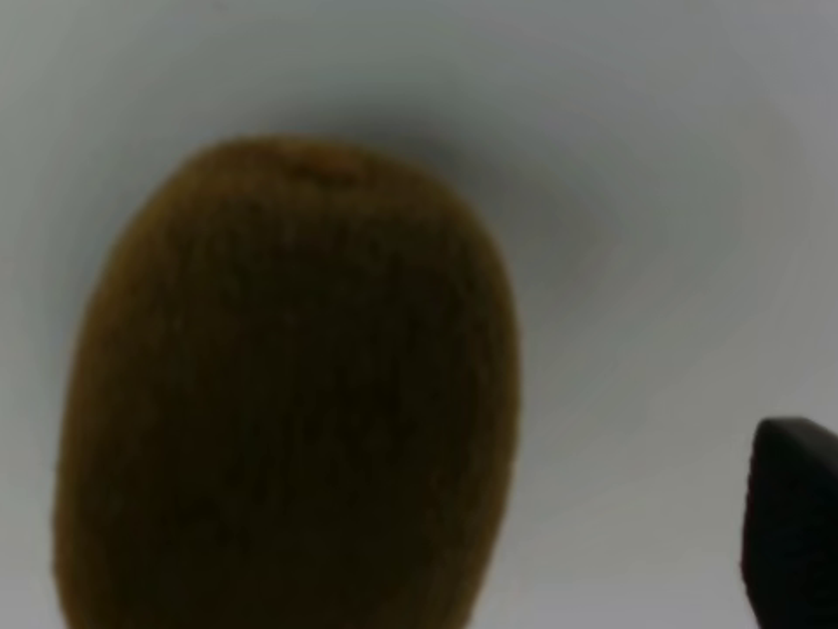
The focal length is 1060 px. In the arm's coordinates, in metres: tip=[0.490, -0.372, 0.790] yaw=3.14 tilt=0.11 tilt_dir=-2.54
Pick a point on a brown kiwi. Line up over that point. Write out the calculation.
Brown kiwi: pixel (295, 383)
Spot straight below the gripper: (337, 479)
Offset right in the picture ≈ -0.004 m
Offset up in the picture ≈ 0.012 m
Picture right, in the arm's axes = (cos(yaw), sin(yaw)) = (cos(3.14), sin(3.14)) = (-1.000, 0.002)
Picture up, in the arm's axes = (-sin(yaw), cos(yaw)) = (-0.002, -1.000)
Move = offset right × picture right + offset up × picture up = -0.004 × (-1.000, 0.002) + 0.012 × (-0.002, -1.000) = (0.004, -0.012) m
Goal = tip + move = (0.490, -0.372) + (0.004, -0.012) = (0.494, -0.384) m
Length of the move = √(0.004² + (-0.012)²) = 0.013 m
Lined up before moving (within 0.02 m)? 0.013 < 0.02, so yes
